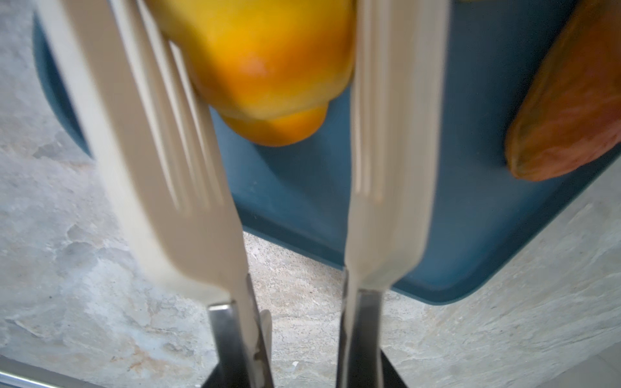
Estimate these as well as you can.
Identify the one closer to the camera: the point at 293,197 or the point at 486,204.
the point at 293,197
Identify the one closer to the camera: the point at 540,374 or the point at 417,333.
the point at 417,333
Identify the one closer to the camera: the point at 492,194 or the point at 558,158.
the point at 558,158
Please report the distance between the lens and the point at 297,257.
~142 millimeters
